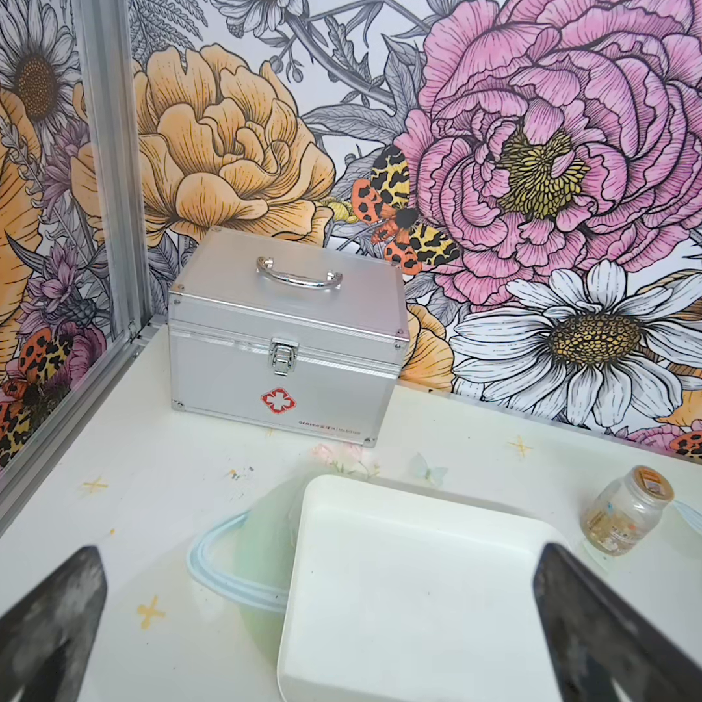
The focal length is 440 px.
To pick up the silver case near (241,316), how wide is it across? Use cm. Approximately 24.9 cm.
